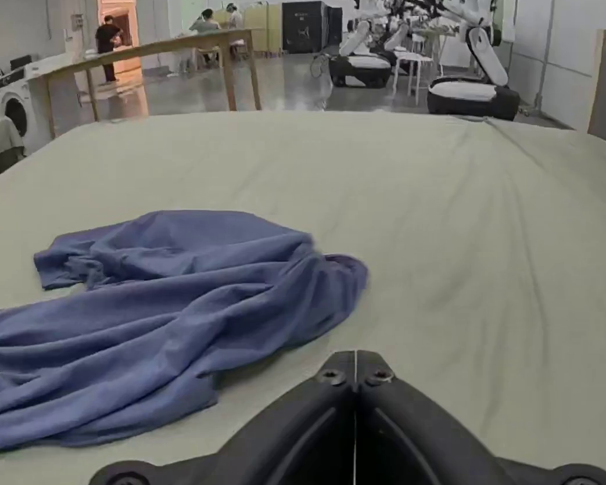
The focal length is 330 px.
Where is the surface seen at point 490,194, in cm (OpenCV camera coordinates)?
(30.8, -7.7, 48.0)

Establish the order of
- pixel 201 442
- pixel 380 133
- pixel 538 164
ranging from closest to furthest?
1. pixel 201 442
2. pixel 538 164
3. pixel 380 133

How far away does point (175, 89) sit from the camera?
469.8 cm

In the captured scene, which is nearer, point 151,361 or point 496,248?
point 151,361

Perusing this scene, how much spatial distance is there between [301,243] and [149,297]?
16.0 centimetres

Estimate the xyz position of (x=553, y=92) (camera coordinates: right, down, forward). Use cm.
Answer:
(225.0, -136.5, 218.6)

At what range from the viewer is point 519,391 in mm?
218

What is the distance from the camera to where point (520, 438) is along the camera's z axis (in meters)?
0.186

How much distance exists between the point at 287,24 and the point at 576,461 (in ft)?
26.680

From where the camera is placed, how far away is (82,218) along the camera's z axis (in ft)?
1.671

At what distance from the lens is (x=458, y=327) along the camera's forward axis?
0.283 m

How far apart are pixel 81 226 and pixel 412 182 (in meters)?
0.571

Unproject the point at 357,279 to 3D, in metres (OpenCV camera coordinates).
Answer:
(0.055, 0.039, 0.336)

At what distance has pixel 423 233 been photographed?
0.408m

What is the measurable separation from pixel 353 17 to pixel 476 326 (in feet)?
12.387

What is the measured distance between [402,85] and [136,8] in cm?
592.3

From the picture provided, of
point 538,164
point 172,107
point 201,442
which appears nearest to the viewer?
point 201,442

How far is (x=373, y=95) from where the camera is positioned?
310.8 cm

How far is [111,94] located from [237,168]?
20.927 ft

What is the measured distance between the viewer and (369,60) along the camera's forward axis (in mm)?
3191

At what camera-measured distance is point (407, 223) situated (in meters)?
0.429

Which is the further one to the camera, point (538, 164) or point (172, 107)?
point (172, 107)
